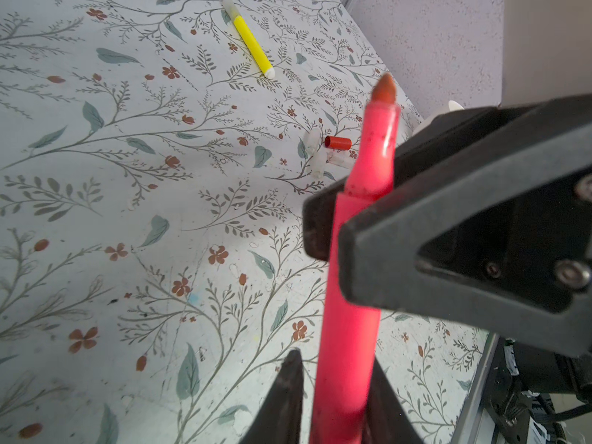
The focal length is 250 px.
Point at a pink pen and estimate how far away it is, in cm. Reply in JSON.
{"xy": [376, 147], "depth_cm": 5.8}
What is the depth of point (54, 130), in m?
0.194
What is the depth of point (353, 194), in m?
0.058
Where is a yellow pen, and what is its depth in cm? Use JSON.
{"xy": [252, 43], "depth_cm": 35.0}
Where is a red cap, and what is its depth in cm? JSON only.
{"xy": [339, 143], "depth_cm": 35.6}
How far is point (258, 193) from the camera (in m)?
0.266
